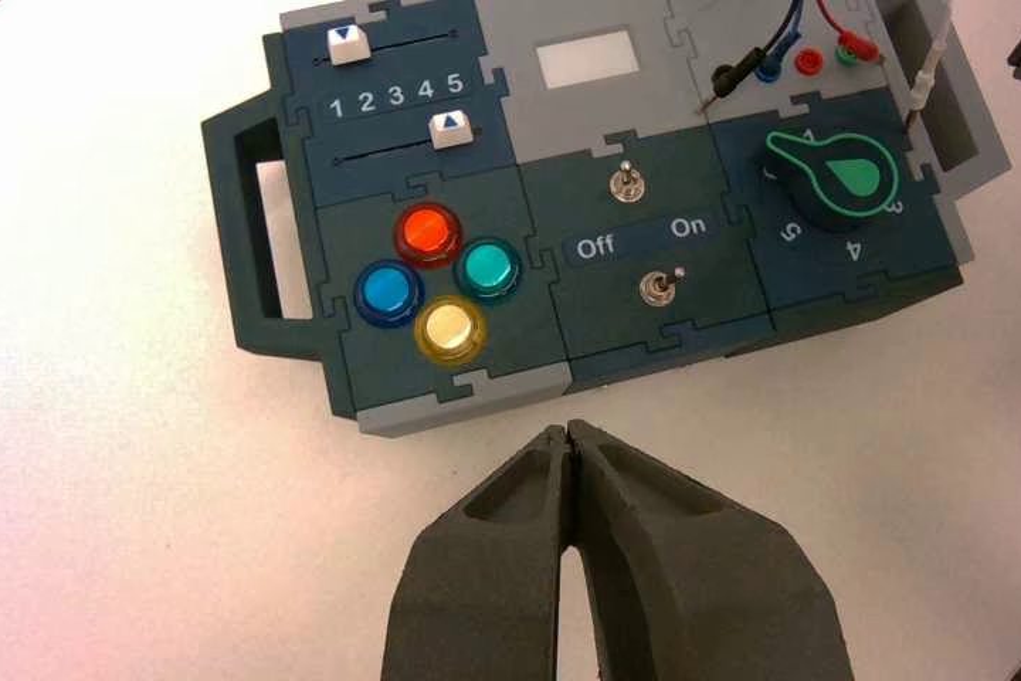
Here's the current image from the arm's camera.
[request] Determine the length of the white display. Use millimeters.
[reply] 49 millimetres.
[request] How much distance lies between the bottom slider at x=453, y=128 and the green-marked knob at x=834, y=173, point to point, in millimeters?
[reply] Best guess: 177 millimetres.
